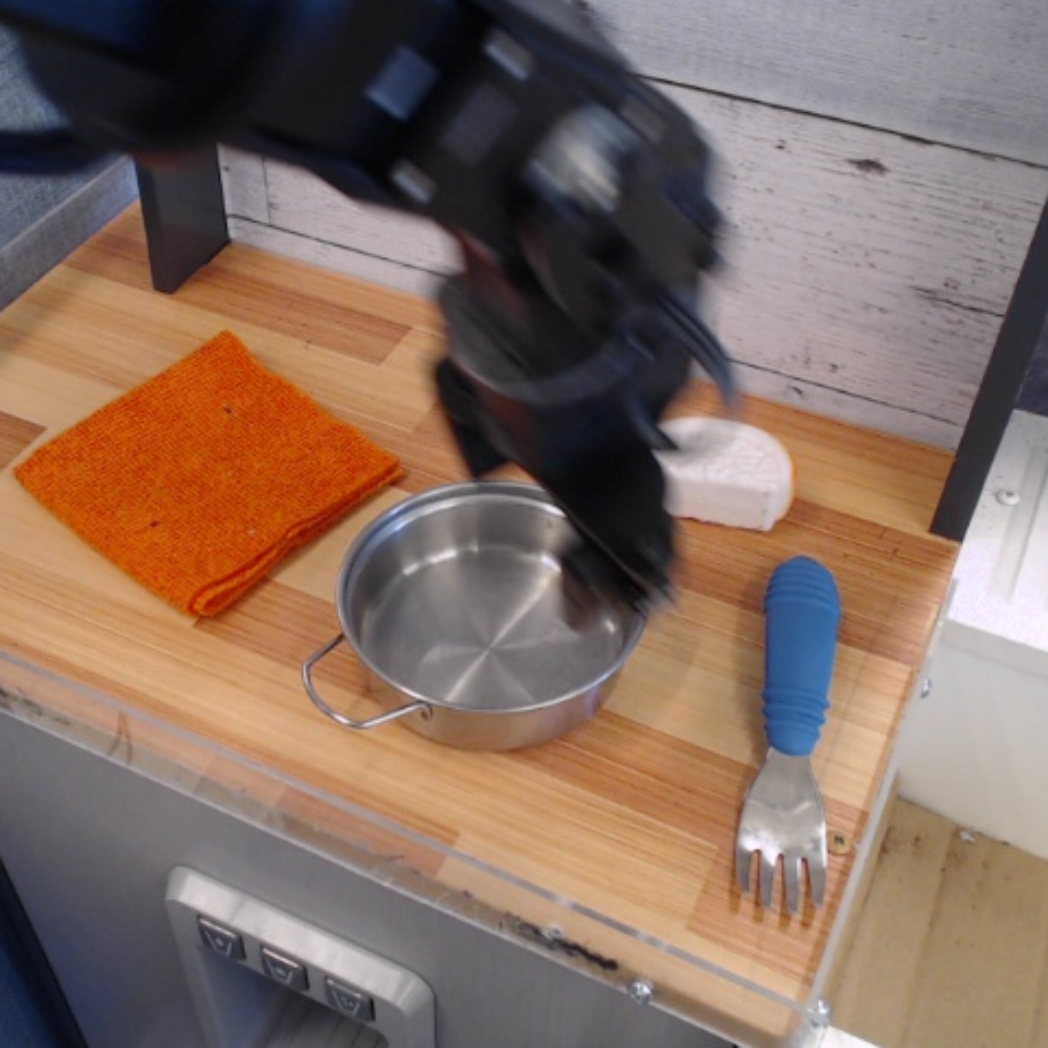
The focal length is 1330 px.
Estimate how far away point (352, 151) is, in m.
0.194
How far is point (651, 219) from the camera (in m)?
0.240
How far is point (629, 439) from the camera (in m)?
0.315
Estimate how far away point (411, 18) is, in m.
0.177
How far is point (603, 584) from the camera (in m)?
0.319
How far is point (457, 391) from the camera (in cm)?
34.7
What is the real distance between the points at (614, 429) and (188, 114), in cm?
17.9
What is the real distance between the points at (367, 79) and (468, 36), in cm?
1.6
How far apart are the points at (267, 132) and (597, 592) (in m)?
0.169
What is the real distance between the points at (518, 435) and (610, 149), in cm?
10.2
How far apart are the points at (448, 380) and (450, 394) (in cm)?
0.4
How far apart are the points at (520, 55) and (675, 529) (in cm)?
15.6
